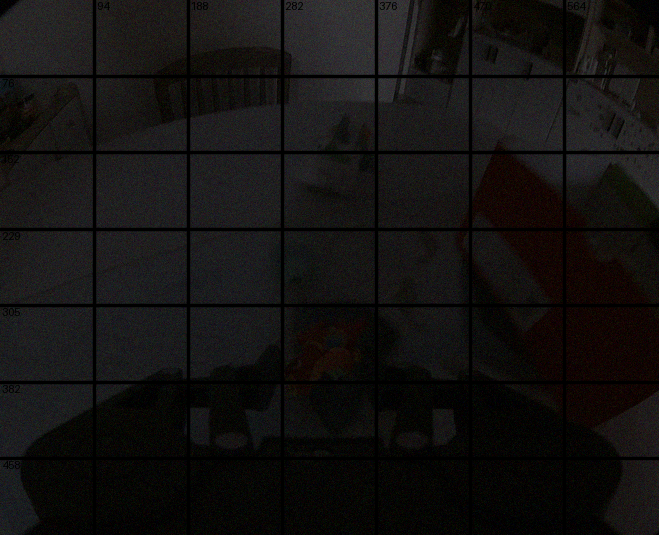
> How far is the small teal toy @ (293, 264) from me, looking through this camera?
Around 20.3 cm.
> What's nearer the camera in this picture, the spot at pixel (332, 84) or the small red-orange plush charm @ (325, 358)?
I'd say the small red-orange plush charm @ (325, 358).
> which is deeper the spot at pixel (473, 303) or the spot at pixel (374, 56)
The spot at pixel (374, 56) is farther.
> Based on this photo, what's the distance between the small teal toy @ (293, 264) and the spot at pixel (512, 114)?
222.5 cm or so.
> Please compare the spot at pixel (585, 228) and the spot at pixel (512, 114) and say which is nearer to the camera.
It looks like the spot at pixel (585, 228) is nearer.
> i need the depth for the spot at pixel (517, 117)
156.7 cm or so.
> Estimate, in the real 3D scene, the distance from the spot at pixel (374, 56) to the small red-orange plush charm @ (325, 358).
That's roughly 125.7 cm.
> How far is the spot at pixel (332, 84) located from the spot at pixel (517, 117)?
My estimate is 143.3 cm.
